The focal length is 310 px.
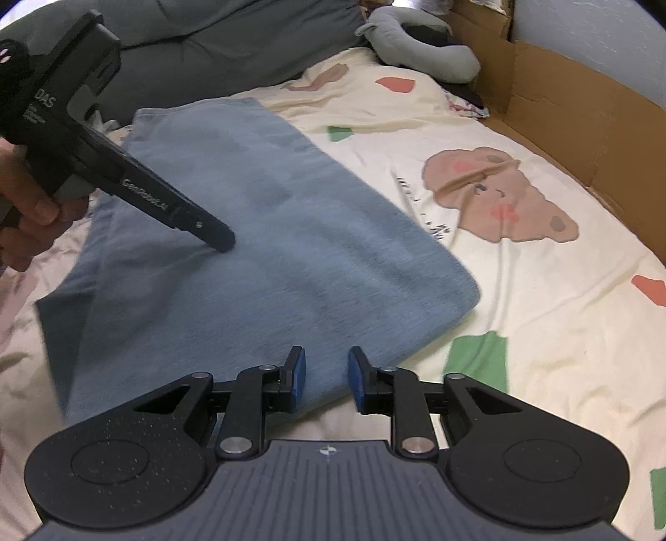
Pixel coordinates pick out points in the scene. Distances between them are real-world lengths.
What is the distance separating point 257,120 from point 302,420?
0.350m

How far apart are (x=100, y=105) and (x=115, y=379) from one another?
0.743m

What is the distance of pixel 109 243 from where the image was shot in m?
0.217

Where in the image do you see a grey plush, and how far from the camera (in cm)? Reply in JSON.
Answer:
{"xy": [424, 54], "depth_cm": 49.9}

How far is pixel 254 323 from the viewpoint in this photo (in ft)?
0.570

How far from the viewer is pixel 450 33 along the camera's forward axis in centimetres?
55.4

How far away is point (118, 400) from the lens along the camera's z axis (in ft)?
0.454

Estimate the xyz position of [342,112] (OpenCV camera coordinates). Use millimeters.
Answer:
(20, -282, 455)

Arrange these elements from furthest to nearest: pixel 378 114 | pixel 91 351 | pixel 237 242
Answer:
pixel 378 114 > pixel 237 242 > pixel 91 351

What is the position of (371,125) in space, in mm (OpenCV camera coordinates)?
(61, -232, 412)

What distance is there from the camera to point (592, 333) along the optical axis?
176 millimetres

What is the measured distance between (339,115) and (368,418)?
17.70 inches

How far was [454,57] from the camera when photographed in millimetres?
506

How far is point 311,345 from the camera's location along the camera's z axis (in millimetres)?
166

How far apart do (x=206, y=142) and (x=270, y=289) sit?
0.242m

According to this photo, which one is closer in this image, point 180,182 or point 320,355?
point 320,355

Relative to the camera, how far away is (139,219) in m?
0.234

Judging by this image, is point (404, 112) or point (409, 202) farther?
point (404, 112)

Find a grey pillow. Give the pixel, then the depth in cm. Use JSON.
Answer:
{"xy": [207, 45], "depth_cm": 51.6}
